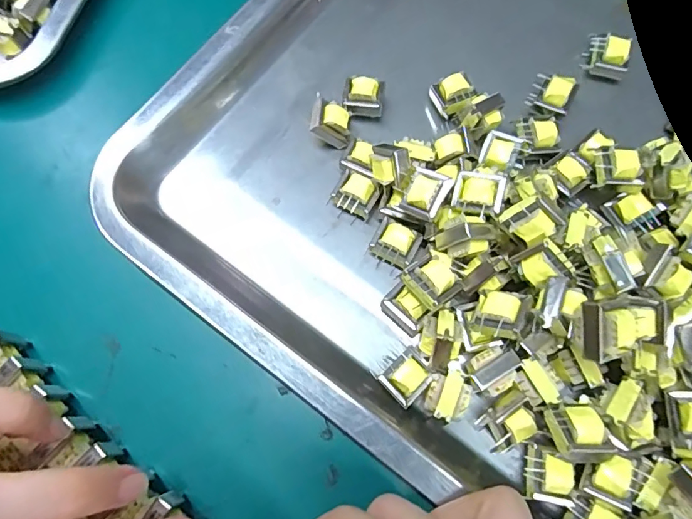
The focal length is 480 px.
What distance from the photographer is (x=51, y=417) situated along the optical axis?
16.0cm

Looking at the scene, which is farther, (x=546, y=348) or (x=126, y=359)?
(x=126, y=359)

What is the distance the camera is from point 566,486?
0.174 meters

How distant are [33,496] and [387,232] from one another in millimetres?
152

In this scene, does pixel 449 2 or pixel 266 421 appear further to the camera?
pixel 449 2

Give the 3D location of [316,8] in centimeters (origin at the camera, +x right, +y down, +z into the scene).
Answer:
(-1.6, -13.6, 25.8)

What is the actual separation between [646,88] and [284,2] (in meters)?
0.189

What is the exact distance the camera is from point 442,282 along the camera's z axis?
0.186 m

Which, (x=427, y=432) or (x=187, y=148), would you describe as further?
(x=187, y=148)

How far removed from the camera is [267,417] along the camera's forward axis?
0.662ft

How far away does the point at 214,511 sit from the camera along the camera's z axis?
0.630ft

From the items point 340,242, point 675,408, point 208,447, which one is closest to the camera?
point 675,408

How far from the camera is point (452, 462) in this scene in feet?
0.625

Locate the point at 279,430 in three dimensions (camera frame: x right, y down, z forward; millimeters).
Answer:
(-28, 72, 200)

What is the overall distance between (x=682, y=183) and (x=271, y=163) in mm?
182

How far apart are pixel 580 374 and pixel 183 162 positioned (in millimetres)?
203

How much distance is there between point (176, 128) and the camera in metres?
0.233

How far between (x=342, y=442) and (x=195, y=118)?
168 millimetres

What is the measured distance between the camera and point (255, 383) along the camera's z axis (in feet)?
0.674

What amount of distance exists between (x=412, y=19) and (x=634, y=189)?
14.6 centimetres

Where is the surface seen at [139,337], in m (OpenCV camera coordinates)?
(-0.092, 0.035, 0.213)

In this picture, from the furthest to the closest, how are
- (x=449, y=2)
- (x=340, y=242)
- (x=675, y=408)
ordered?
1. (x=449, y=2)
2. (x=340, y=242)
3. (x=675, y=408)

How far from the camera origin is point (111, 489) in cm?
15.0
